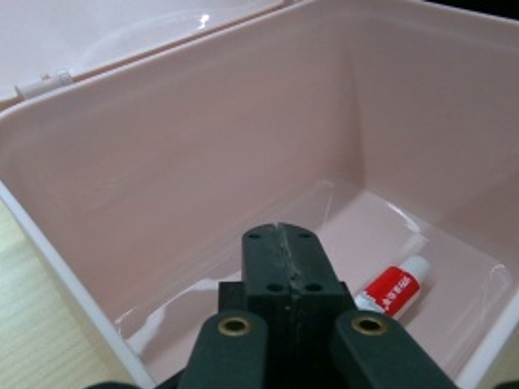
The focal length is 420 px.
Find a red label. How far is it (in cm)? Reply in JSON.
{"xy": [393, 288], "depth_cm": 23.0}
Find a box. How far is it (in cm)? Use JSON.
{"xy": [422, 129], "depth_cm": 26.4}
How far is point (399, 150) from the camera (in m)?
0.28
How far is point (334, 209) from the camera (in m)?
0.30
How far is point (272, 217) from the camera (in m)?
0.29
